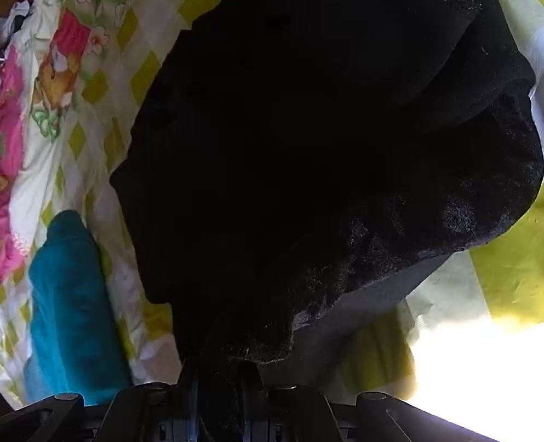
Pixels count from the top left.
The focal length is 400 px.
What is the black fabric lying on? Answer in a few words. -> A patterned, checkered cloth
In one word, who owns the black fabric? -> Unknown
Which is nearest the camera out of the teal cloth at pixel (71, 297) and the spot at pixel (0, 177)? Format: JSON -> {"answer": "teal cloth"}
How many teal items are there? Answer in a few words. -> Just one
